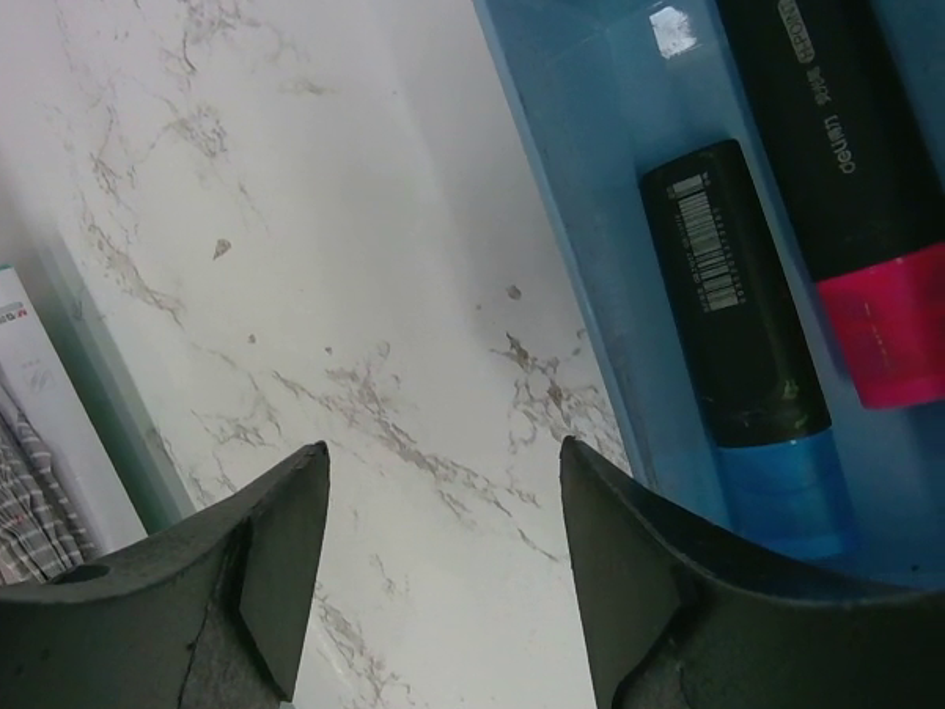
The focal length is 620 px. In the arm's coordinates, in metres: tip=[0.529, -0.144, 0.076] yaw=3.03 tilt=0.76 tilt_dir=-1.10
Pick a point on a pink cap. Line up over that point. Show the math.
Pink cap: at (892, 332)
Where the gripper would land: (533, 393)
Offset right in the image ≈ 0.090 m
Offset up in the image ≈ 0.031 m
Image right, in the arm's axes = (cos(yaw), sin(yaw)) = (cos(3.03), sin(3.03)) = (-0.994, 0.111)
Image up, in the arm's axes = (-sin(yaw), cos(yaw)) = (-0.111, -0.994)
Move = offset right × image right + offset up × image up = 0.090 × (-0.994, 0.111) + 0.031 × (-0.111, -0.994) = (-0.093, -0.021) m
Target = tip + move = (0.529, -0.144) + (-0.093, -0.021) = (0.436, -0.165) m
Distance to move = √((-0.093)² + (-0.021)²) = 0.095 m
Already lined up (within 0.02 m)? 0.095 ≥ 0.02, so no
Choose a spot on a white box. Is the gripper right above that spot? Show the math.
White box: at (32, 393)
Where the gripper would land: (533, 393)
Offset right in the image ≈ -0.220 m
Offset up in the image ≈ -0.019 m
Image right, in the arm's axes = (cos(yaw), sin(yaw)) = (cos(3.03), sin(3.03)) = (-0.994, 0.111)
Image up, in the arm's axes = (-sin(yaw), cos(yaw)) = (-0.111, -0.994)
Move = offset right × image right + offset up × image up = -0.220 × (-0.994, 0.111) + (-0.019) × (-0.111, -0.994) = (0.221, -0.006) m
Target = tip + move = (0.529, -0.144) + (0.221, -0.006) = (0.750, -0.150) m
Distance to move = √(0.221² + (-0.006)²) = 0.221 m
Lined up (within 0.02 m)? 0.221 ≥ 0.02, so no
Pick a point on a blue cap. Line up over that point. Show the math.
Blue cap: at (788, 497)
Where the gripper would land: (533, 393)
Offset right in the image ≈ 0.076 m
Offset up in the image ≈ -0.011 m
Image right, in the arm's axes = (cos(yaw), sin(yaw)) = (cos(3.03), sin(3.03)) = (-0.994, 0.111)
Image up, in the arm's axes = (-sin(yaw), cos(yaw)) = (-0.111, -0.994)
Move = offset right × image right + offset up × image up = 0.076 × (-0.994, 0.111) + (-0.011) × (-0.111, -0.994) = (-0.074, 0.019) m
Target = tip + move = (0.529, -0.144) + (-0.074, 0.019) = (0.455, -0.125) m
Distance to move = √((-0.074)² + 0.019²) = 0.076 m
Already lined up (within 0.02 m)? 0.076 ≥ 0.02, so no
